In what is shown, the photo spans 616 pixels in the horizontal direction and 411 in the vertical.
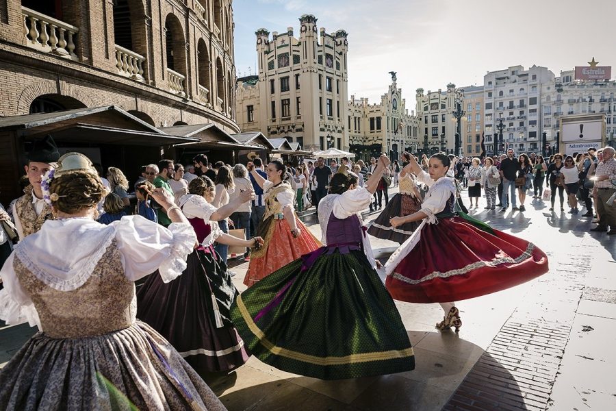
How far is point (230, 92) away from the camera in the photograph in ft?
82.8

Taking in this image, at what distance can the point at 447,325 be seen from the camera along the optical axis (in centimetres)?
461

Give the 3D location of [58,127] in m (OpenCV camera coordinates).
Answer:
(-4.62, -1.44, 7.46)

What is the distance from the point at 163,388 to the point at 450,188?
362 centimetres

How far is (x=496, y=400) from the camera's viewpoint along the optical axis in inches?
128

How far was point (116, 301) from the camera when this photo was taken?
210cm

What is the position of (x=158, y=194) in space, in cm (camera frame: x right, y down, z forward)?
(-105, -7, 283)

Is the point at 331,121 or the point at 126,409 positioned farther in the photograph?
the point at 331,121

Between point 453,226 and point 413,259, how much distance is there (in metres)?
0.62

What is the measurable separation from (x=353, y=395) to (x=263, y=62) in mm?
45610

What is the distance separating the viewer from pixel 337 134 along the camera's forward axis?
45.9 meters

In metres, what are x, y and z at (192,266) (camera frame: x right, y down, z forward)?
(-1.10, 0.58, 3.84)

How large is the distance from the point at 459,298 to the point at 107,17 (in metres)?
12.9

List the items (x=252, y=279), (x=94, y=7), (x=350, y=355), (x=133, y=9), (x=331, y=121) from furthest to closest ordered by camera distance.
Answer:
(x=331, y=121) → (x=133, y=9) → (x=94, y=7) → (x=252, y=279) → (x=350, y=355)

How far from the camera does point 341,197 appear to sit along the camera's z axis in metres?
3.84

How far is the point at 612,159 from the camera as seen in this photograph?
959 centimetres

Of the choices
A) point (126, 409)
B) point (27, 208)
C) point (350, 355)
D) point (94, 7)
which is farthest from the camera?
point (94, 7)

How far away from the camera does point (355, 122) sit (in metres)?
55.3

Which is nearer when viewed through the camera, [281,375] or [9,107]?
[281,375]

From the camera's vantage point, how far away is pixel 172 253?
224 centimetres

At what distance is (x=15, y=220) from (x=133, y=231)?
410 centimetres

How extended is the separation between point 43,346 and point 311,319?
6.46 ft

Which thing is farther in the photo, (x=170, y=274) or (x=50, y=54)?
(x=50, y=54)
